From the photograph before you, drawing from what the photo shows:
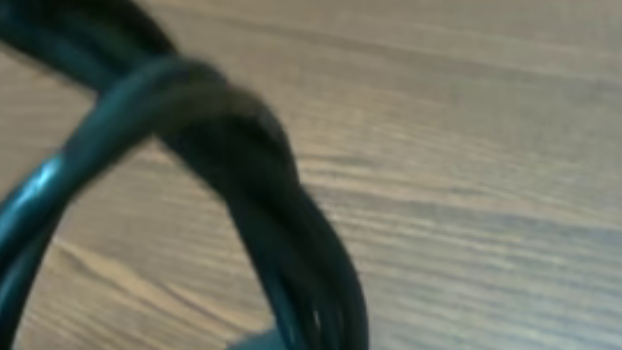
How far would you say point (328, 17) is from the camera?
21.53 inches

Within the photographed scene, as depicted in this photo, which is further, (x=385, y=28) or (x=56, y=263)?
(x=385, y=28)

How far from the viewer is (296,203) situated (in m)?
0.110

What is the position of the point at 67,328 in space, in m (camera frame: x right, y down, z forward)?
(-0.142, 0.089, 0.429)

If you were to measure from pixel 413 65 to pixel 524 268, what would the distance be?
16.7 centimetres

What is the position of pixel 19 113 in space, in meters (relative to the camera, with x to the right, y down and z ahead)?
(-0.216, -0.045, 0.550)

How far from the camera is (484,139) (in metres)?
0.454

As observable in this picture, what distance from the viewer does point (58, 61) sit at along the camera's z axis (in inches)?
3.83

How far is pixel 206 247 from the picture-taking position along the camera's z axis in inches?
17.50

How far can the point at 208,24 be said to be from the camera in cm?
57.0

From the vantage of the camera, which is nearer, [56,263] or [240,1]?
[56,263]

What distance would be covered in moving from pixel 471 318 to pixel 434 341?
2.3 cm

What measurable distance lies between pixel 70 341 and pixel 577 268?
0.929 feet

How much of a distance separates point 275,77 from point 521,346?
0.821 feet

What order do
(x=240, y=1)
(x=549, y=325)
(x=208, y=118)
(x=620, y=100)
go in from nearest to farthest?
1. (x=208, y=118)
2. (x=549, y=325)
3. (x=620, y=100)
4. (x=240, y=1)

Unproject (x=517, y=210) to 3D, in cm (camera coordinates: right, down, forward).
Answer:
(11.5, 2.0, 41.9)

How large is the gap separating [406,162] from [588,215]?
0.108 metres

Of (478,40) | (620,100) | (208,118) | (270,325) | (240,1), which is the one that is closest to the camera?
(208,118)

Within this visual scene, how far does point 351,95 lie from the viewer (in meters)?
0.496

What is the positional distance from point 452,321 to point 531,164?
0.360ft

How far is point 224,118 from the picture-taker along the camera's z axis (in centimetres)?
10.2

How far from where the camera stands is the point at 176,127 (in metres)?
0.095
